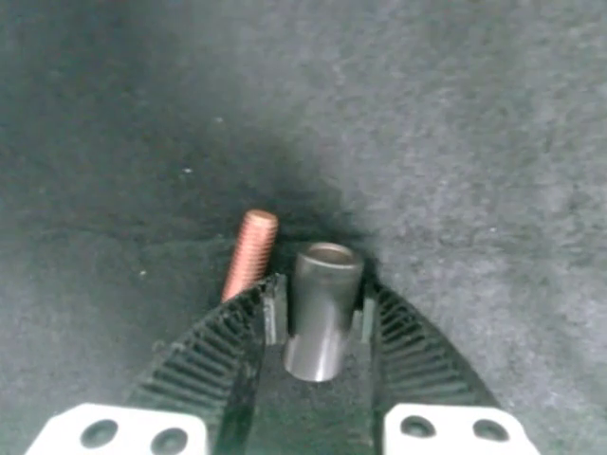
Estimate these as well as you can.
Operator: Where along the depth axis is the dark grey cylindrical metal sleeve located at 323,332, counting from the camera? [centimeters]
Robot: 12.6
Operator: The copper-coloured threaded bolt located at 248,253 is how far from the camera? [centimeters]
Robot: 13.7
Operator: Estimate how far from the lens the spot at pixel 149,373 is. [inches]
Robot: 3.5
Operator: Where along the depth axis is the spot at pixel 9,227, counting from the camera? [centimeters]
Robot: 14.9
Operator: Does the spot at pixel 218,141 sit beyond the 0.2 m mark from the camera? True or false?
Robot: false
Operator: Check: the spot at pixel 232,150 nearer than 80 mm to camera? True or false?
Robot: false
